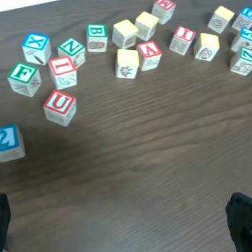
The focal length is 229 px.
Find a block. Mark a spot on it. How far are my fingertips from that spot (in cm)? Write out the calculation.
Where the fingertips would meet: pixel (114, 206), depth: about 9.5 cm
Block: pixel (149, 52), depth: about 34.0 cm
Ahead = object depth - fingertip depth = 34.0 - 9.5 = 24.5 cm
Right of the fingertips: about 5.0 cm
Down from the fingertips: about -14.3 cm
Distance = sqrt(ahead^2 + right^2 + down^2) = sqrt(24.5^2 + 5.0^2 + (-14.3)^2) = 28.8 cm
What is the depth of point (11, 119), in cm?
29.4
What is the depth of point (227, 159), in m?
0.306
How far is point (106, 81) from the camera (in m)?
0.342
